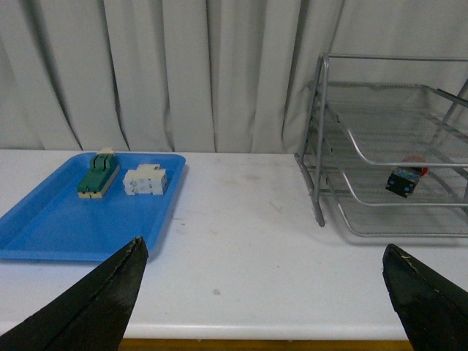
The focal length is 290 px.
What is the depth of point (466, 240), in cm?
49.4
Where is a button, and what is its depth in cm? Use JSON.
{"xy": [406, 178], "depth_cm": 49.0}
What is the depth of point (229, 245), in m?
0.48
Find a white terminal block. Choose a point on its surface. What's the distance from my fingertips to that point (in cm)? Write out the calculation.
Where the fingertips would meet: pixel (259, 241), depth ~ 10.2 cm
White terminal block: pixel (145, 180), depth ~ 57.6 cm
Ahead = object depth - fingertip depth = 57.6 - 10.2 = 47.4 cm
Right of the fingertips ~ -18.4 cm
Down from the fingertips ~ -2.0 cm
Distance = sqrt(ahead**2 + right**2 + down**2) = sqrt(47.4**2 + (-18.4)**2 + (-2.0)**2) = 50.9 cm
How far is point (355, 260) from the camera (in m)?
0.45
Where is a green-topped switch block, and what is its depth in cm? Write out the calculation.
Pixel: (98, 175)
Edges: (87, 170), (111, 182)
Apparent size = sqrt((111 - 87)**2 + (182 - 170)**2) = 27 px
Actual size ~ 5.3 cm
Distance from the camera = focal length * actual size / apparent size = 290 * 5.3 / 27 = 56.9 cm
